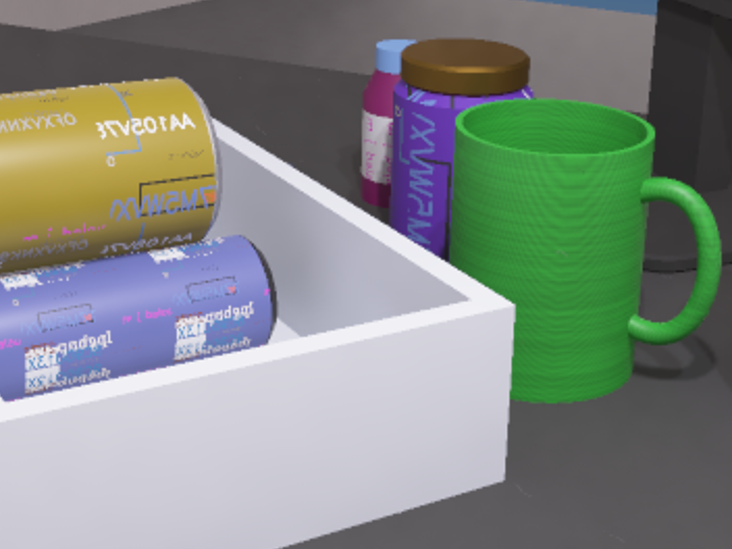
the spot at pixel column 196, row 304 depth from viewpoint: 64 cm
depth of the mug located at column 568, row 238: 62 cm
the spot at pixel column 196, row 304 distance from the can located at column 113, row 315: 4 cm
